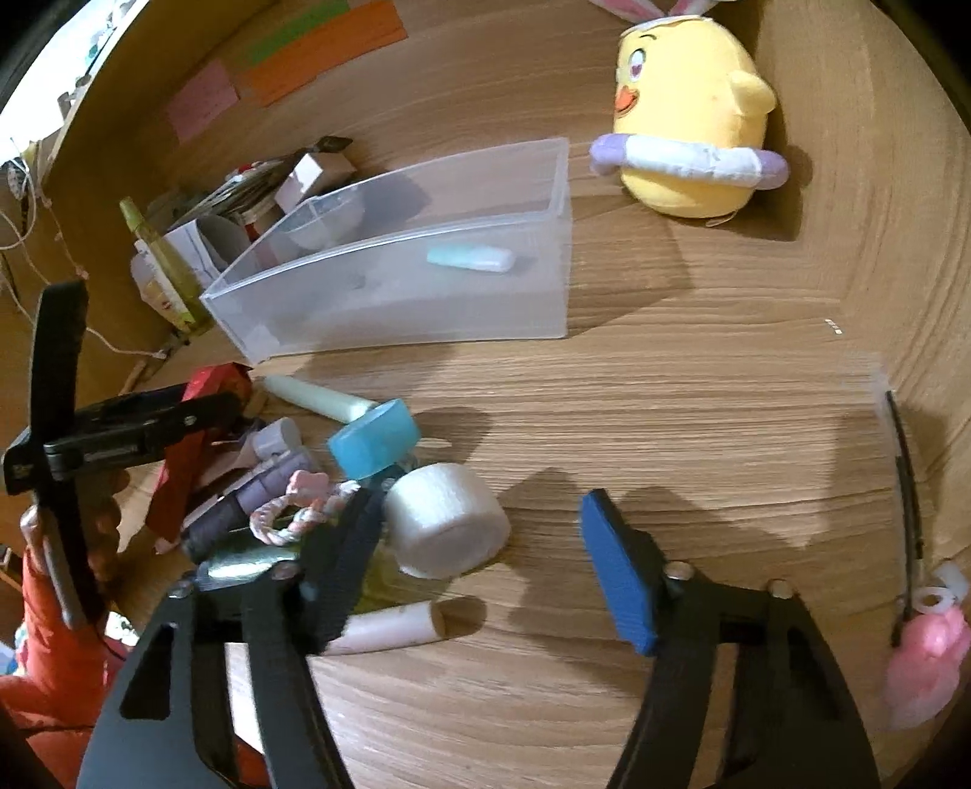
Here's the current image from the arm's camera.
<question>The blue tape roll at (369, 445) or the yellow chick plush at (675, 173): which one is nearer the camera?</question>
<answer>blue tape roll</answer>
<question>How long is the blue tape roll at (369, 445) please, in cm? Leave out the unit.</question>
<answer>3.7</answer>
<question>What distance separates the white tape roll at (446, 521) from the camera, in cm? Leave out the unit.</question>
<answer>10.5</answer>
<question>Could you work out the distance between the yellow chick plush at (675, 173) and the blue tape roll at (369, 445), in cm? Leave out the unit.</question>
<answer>22.8</answer>
